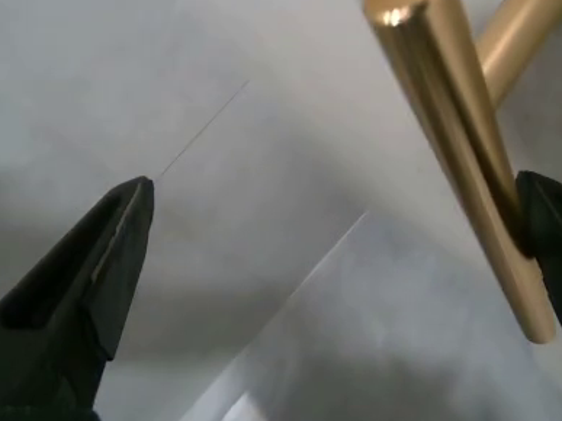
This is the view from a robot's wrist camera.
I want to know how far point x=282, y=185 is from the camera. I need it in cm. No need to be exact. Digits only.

72

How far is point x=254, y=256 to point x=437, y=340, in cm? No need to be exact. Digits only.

30

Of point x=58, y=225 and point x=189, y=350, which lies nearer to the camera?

point x=58, y=225

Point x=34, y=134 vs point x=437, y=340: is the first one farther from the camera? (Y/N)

N.

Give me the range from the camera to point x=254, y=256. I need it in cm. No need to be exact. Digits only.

76

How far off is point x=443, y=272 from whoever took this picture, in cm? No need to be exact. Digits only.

73

